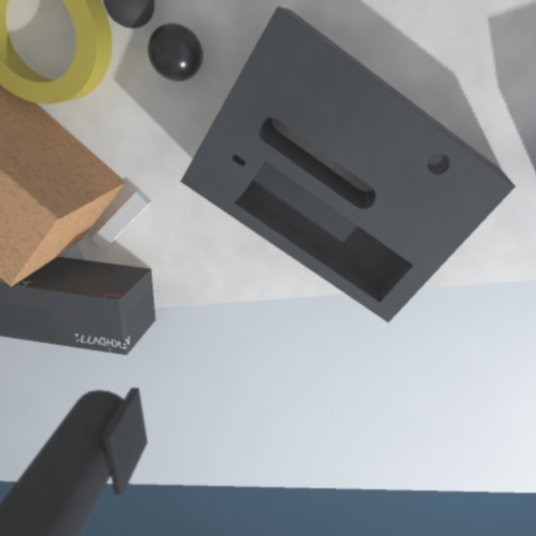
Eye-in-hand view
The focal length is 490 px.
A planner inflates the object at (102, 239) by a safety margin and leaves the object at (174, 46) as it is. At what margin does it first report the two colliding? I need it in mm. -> 110
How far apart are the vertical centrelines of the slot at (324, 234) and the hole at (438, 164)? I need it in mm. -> 102
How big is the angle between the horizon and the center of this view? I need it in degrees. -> 61
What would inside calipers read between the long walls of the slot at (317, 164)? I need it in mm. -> 20
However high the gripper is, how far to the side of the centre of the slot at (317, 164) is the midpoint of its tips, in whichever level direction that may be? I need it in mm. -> 48
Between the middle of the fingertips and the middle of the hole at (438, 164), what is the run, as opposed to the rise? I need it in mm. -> 41
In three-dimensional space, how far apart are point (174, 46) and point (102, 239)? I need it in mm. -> 204
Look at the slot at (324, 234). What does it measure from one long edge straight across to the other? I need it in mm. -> 44
